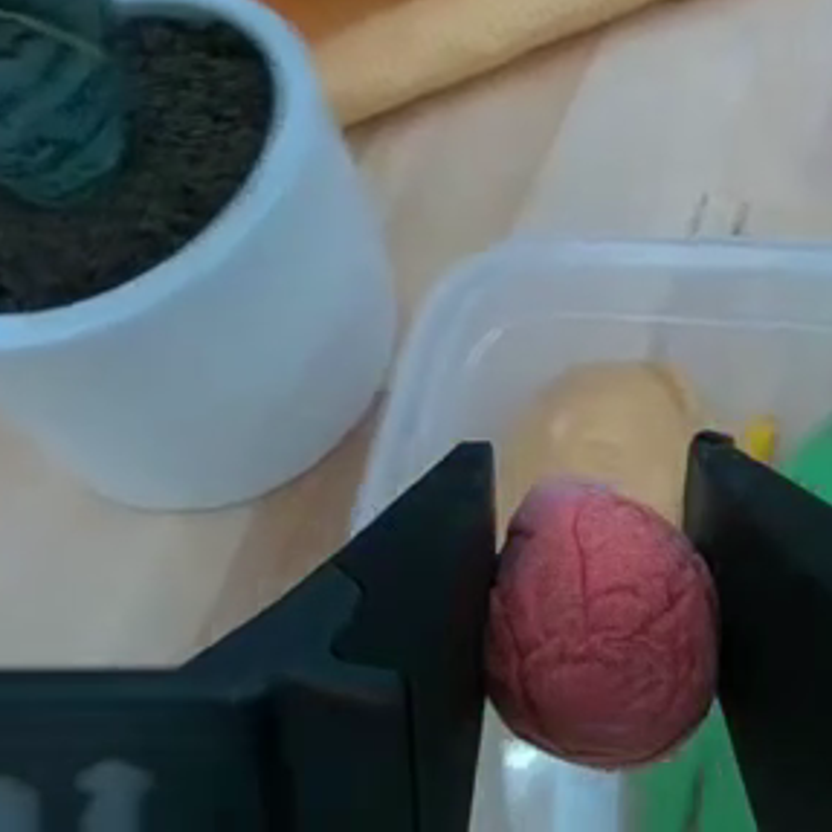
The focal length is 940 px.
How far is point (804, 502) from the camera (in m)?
0.086
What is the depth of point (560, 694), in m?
0.084
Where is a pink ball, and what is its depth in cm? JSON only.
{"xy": [601, 598], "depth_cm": 8.5}
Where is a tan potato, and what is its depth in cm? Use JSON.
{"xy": [610, 424], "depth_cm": 17.0}
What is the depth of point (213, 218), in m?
0.170
